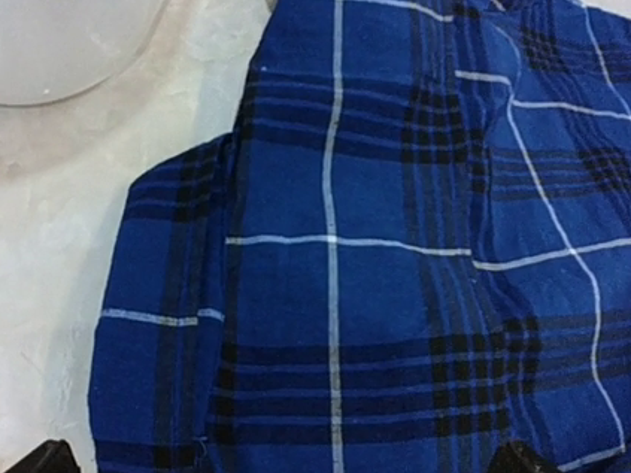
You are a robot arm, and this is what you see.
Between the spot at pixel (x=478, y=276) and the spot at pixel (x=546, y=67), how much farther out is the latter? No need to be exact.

104 millimeters

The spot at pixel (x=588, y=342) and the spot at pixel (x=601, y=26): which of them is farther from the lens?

the spot at pixel (x=601, y=26)

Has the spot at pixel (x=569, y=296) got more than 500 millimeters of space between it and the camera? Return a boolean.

false

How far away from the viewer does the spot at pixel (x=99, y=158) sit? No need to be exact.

215 millimeters

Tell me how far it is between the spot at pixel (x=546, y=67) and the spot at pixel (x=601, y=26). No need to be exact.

91 millimeters

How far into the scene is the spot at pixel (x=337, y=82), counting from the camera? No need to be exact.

224 millimeters

